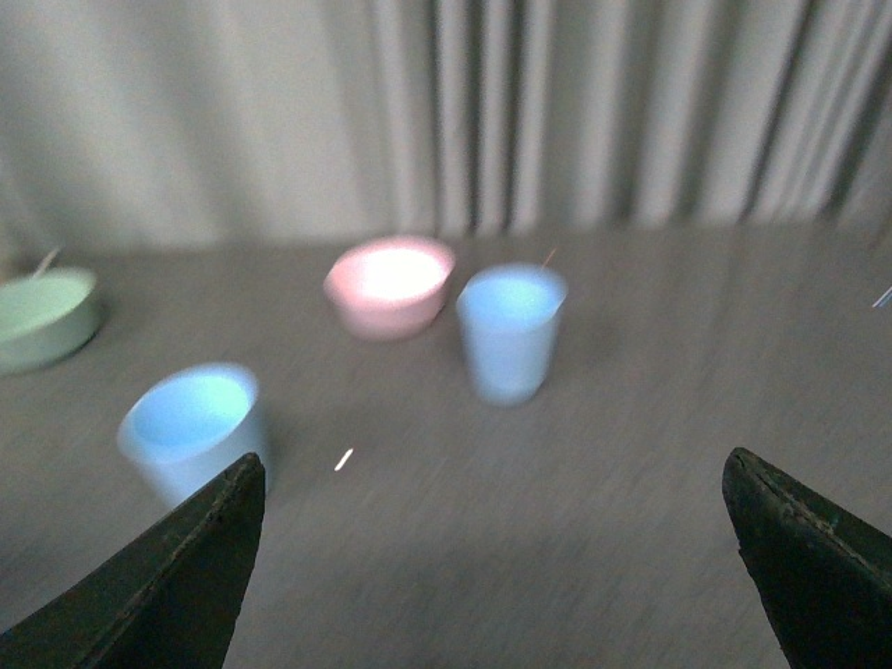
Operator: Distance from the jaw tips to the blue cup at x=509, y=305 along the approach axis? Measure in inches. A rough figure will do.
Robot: Still 13in.
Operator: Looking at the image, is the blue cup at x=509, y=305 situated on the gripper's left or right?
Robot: Right, I think.
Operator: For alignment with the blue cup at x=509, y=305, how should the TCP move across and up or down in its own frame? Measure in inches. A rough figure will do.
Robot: Move the gripper 2in to the right and 5in down.
